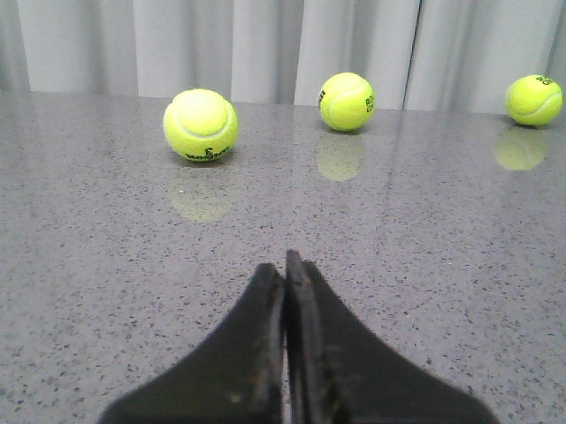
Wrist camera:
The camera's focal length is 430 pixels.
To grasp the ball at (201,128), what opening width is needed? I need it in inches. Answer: About 2.6in
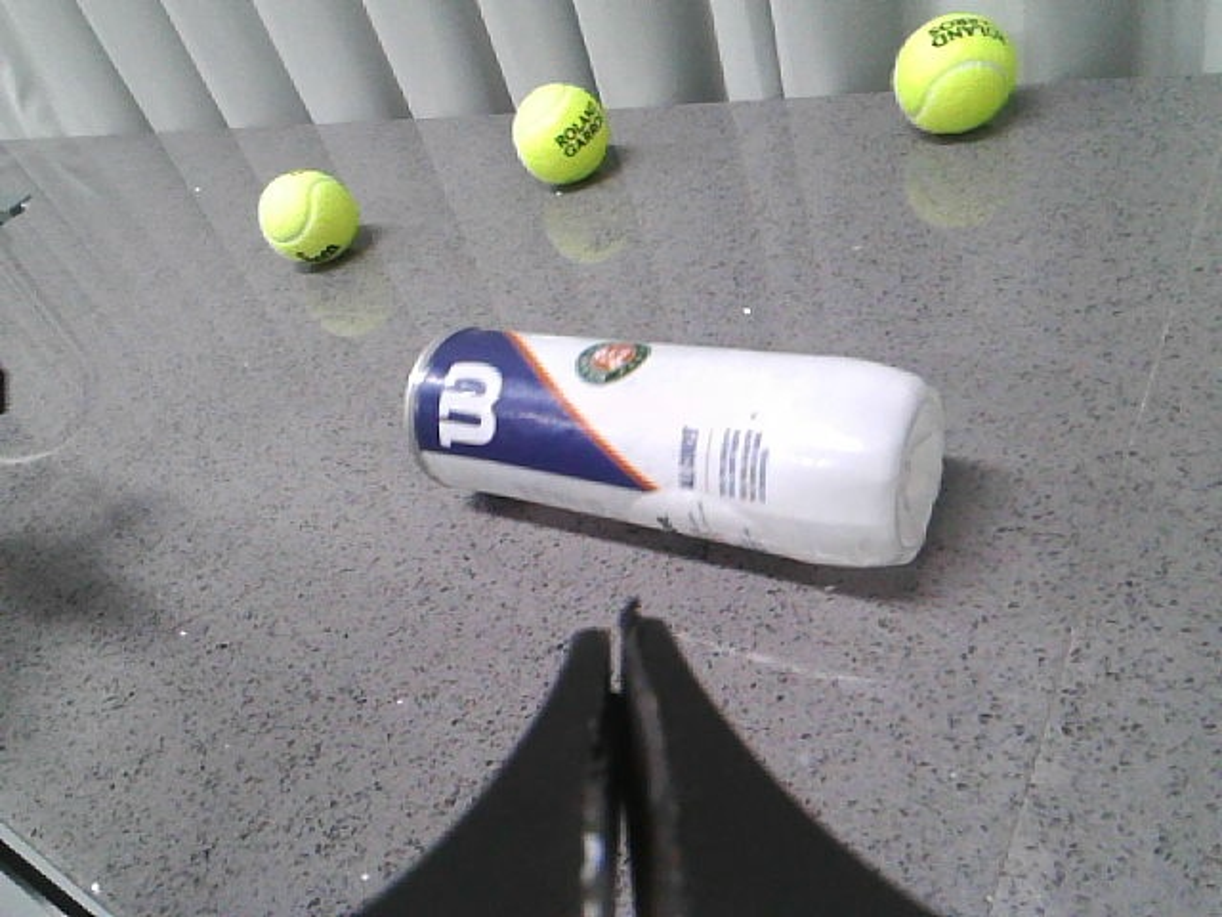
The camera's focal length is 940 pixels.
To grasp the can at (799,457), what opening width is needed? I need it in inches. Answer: About 2.7in
